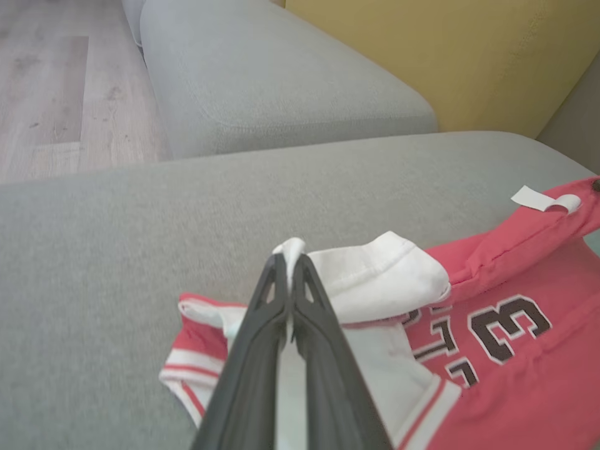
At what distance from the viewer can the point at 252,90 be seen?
573 mm

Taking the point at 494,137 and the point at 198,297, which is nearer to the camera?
the point at 198,297

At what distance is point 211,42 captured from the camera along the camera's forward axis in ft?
2.408

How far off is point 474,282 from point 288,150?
0.266 meters

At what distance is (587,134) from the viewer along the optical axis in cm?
76.7

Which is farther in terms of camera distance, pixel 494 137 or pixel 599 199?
pixel 494 137

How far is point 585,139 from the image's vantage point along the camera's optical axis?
2.543ft

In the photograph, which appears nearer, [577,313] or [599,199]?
[577,313]

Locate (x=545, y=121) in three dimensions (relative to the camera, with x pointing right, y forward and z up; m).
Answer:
(0.632, 0.798, 0.266)

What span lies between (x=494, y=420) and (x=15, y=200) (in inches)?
16.77

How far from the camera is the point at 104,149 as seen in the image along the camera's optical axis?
3.204 ft

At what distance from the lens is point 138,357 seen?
183 millimetres

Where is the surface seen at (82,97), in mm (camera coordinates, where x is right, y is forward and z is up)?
(-888, 1206, 523)

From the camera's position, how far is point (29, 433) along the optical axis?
0.147 m

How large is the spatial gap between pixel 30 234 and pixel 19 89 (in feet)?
4.763

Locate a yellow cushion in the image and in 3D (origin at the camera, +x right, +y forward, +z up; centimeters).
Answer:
[450,55], at (34.5, 72.0, 39.0)

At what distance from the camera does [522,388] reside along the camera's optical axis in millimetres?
200

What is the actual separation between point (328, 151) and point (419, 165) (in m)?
0.119

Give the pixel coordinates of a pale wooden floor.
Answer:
[0,94]
